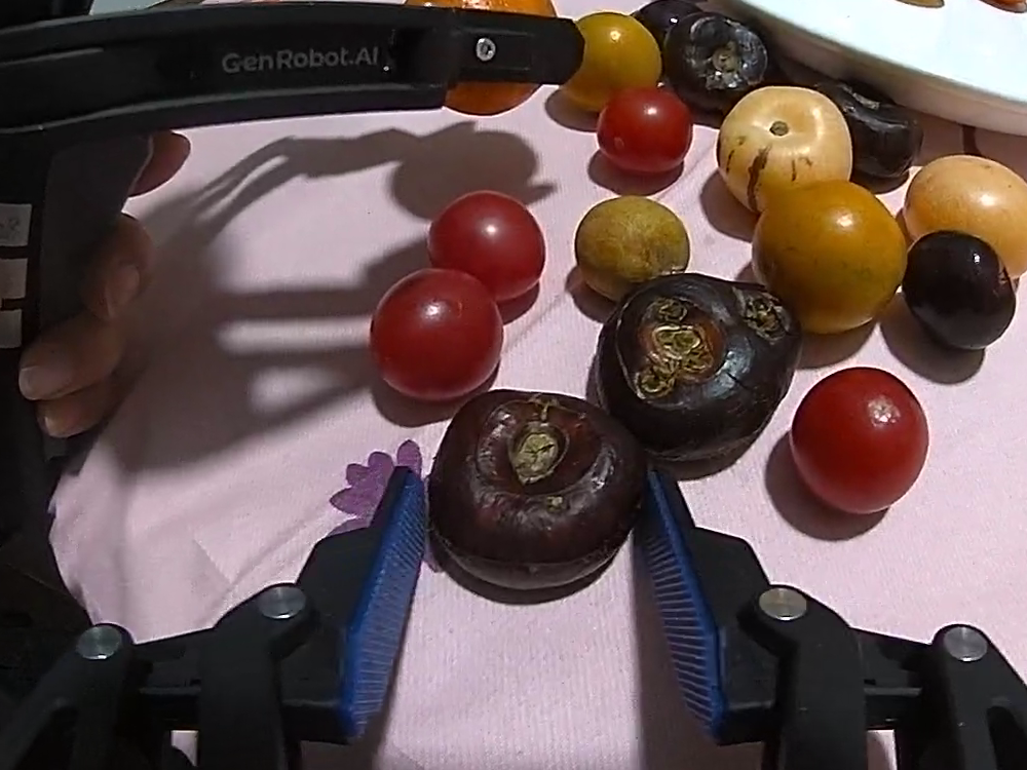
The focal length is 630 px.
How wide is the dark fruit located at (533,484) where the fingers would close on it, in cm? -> 4.0 centimeters
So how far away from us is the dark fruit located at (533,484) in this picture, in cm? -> 11.3 centimeters
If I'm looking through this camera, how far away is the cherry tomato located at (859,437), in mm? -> 106 millimeters
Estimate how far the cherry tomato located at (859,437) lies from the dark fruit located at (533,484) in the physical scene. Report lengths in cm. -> 6.2 centimeters
